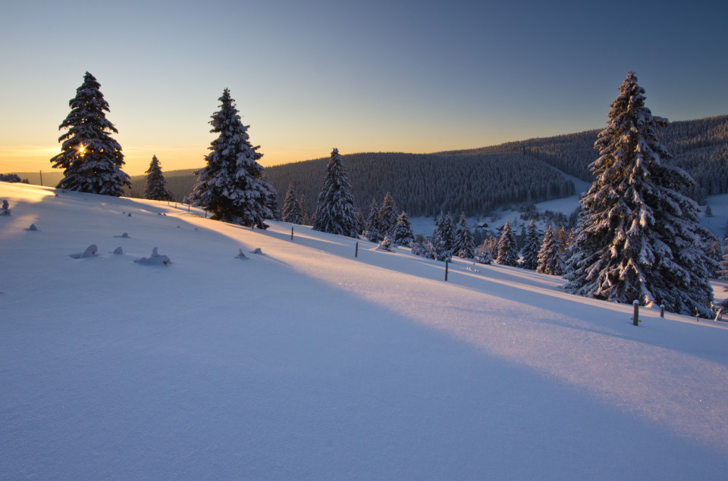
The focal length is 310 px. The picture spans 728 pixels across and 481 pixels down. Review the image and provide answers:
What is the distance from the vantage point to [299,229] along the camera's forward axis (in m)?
28.0

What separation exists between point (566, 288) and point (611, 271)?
297 cm

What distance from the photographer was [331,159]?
35844 mm

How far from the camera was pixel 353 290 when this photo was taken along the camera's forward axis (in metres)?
7.45

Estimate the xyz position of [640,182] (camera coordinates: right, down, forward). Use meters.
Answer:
(12.21, -2.55, 13.58)

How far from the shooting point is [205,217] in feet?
68.6

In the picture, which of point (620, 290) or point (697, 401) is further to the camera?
point (620, 290)

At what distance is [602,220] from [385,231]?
3719 centimetres

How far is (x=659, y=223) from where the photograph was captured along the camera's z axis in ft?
45.3

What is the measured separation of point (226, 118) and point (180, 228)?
468 inches

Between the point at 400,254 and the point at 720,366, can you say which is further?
the point at 400,254

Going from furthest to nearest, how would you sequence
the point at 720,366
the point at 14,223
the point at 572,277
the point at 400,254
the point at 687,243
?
1. the point at 400,254
2. the point at 572,277
3. the point at 687,243
4. the point at 14,223
5. the point at 720,366

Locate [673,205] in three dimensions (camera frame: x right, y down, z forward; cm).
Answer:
(1335, -151, 1328)

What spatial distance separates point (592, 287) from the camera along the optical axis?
14820 mm

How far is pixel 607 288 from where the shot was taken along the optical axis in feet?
46.0

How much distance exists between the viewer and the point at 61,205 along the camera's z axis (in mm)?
12516

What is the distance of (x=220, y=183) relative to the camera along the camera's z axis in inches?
800

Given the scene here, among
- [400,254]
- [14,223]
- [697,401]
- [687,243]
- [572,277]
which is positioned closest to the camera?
[697,401]

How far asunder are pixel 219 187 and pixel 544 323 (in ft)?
66.8

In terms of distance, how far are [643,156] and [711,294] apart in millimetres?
7353

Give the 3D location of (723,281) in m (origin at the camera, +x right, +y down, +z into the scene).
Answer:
(53.93, 6.14, 46.06)

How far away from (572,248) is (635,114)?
6.85 metres

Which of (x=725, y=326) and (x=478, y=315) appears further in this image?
(x=725, y=326)
